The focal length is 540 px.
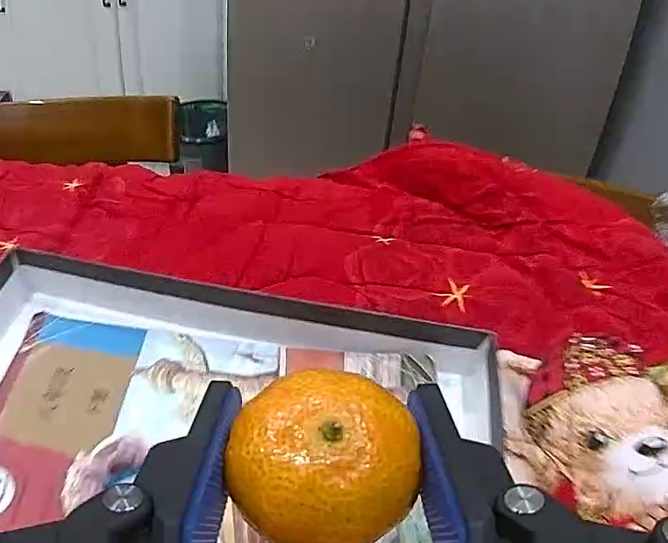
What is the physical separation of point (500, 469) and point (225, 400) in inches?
2.22

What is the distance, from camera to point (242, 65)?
1152mm

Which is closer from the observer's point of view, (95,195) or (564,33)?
(95,195)

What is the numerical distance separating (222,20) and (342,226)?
1.31 metres

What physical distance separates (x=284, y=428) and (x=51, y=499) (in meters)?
0.21

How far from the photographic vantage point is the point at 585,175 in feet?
3.98

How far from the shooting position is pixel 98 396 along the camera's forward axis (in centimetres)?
27.9

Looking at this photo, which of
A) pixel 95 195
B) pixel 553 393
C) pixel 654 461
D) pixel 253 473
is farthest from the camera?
pixel 95 195

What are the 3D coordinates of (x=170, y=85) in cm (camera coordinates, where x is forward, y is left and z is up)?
(162.6, 53.1, 60.3)

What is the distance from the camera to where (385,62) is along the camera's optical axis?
111.3cm

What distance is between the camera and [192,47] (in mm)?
1531

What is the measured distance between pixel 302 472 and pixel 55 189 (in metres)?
0.42

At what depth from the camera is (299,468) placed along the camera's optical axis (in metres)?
0.09

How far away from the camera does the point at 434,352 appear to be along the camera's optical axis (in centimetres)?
30.9

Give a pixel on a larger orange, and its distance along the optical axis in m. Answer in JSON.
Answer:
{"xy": [324, 463], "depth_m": 0.092}

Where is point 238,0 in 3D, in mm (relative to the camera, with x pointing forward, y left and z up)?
(1047, 205, 583)

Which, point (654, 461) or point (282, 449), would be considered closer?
point (282, 449)

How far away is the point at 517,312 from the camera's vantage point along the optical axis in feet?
1.16
